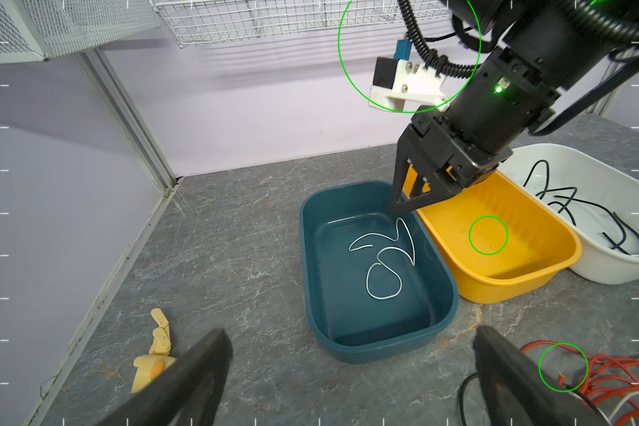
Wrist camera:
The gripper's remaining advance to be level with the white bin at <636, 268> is 15.7cm.
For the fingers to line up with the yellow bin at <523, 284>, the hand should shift 20.4cm to the right.
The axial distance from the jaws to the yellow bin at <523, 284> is 14.9cm.
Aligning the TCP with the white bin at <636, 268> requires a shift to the right.
